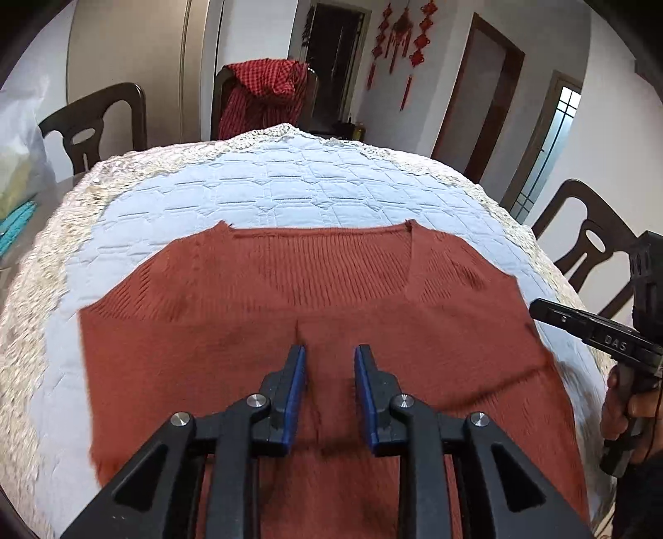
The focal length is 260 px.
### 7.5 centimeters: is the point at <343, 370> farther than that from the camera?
Yes.

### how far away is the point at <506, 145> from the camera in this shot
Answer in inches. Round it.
77 inches, roughly.

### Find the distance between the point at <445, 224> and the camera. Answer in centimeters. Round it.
It's 30 centimeters away.

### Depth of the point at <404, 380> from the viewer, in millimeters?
Somewhere near 136 millimeters.

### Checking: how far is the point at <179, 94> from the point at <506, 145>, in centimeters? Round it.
Straight line: 296 centimeters.

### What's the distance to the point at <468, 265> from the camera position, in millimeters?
About 229 millimeters.

